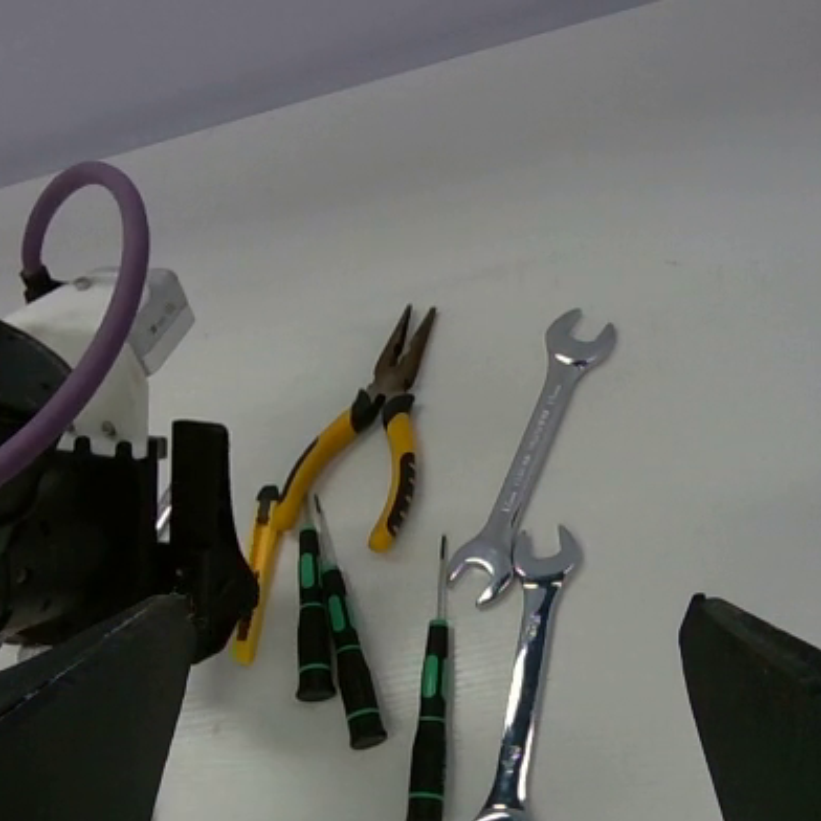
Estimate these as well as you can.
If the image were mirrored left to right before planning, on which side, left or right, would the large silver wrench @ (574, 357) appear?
Left.
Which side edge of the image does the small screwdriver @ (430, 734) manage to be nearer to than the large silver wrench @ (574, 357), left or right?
Left.
